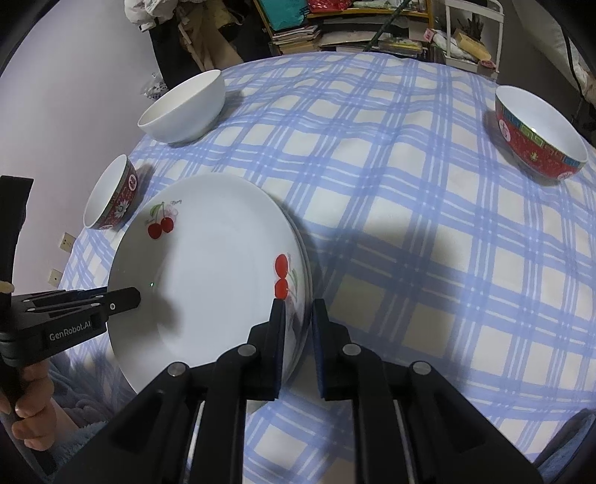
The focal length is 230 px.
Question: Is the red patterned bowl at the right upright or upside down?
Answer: It is upright, with its open side facing up.

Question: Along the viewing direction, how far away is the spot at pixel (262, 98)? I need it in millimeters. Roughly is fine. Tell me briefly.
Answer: Looks like 261 mm.

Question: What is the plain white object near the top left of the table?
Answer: A white bowl.

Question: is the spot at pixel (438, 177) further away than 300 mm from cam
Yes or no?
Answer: No.

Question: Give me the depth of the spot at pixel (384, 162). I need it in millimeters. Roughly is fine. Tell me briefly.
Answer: I'd say 164 mm.

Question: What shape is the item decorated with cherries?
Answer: It is round.

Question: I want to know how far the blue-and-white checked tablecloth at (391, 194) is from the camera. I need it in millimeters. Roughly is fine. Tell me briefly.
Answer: About 152 mm from the camera.

